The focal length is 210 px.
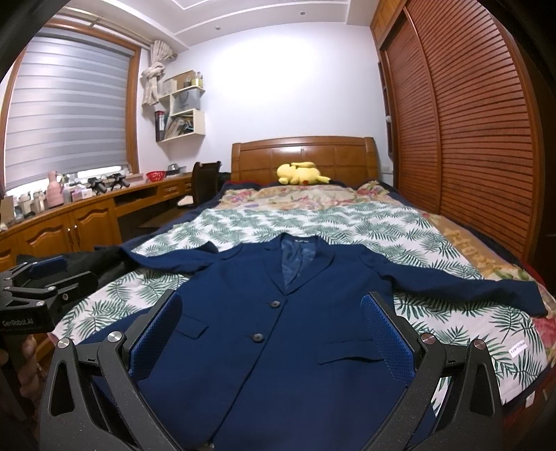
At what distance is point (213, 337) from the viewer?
1.014ft

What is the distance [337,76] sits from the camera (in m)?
1.73

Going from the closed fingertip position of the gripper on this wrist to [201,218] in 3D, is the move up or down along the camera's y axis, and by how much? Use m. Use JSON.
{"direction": "up", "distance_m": 0.105}

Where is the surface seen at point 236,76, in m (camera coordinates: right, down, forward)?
(-0.394, -1.705, 1.909)

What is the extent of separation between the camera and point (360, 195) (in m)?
1.53

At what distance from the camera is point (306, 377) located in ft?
0.73

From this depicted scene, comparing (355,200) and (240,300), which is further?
(355,200)

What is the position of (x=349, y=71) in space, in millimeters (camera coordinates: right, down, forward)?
(811, -1673, 1683)

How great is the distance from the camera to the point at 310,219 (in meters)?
1.02

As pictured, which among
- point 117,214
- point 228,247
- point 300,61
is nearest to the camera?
point 228,247

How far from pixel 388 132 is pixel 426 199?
108.6 cm

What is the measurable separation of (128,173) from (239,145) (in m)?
1.19

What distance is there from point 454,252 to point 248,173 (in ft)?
6.28

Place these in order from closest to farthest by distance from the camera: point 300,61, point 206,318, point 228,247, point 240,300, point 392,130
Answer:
1. point 206,318
2. point 240,300
3. point 228,247
4. point 392,130
5. point 300,61

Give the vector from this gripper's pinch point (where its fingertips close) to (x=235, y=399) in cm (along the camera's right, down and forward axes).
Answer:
(-4.5, 16.7, 6.6)

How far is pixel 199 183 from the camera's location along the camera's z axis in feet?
5.03

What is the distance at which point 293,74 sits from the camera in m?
1.81

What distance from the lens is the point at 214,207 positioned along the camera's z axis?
57.06 inches

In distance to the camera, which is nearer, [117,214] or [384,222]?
[384,222]

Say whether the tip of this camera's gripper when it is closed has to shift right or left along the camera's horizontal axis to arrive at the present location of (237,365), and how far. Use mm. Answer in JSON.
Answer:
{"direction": "left", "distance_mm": 49}

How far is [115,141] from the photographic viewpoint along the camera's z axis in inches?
59.61

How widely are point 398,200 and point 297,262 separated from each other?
107.5 centimetres

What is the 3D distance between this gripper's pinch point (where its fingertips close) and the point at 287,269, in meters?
0.43

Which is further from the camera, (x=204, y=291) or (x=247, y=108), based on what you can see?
(x=247, y=108)

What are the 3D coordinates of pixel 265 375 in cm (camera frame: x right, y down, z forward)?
(-0.9, 19.1, 23.4)

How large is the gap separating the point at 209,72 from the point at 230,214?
6.374 feet

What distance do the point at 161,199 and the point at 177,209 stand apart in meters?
0.18
